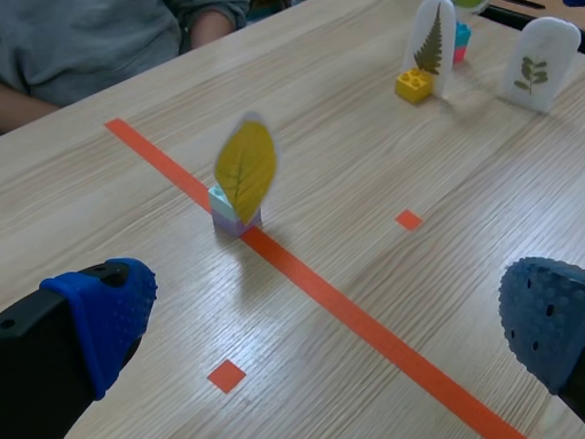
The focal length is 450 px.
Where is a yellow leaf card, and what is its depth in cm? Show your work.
Position in the image: (246, 164)
Edges: (228, 200), (267, 127)
Size in the image = √((267 − 228)² + (200 − 127)²) = 83 px
True size ≈ 6.4 cm
Distance = focal length × true size ÷ size in the image = 450 × 6.4 ÷ 83 = 34.7 cm
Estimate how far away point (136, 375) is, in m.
0.324
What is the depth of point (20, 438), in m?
0.074
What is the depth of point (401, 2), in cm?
70.5
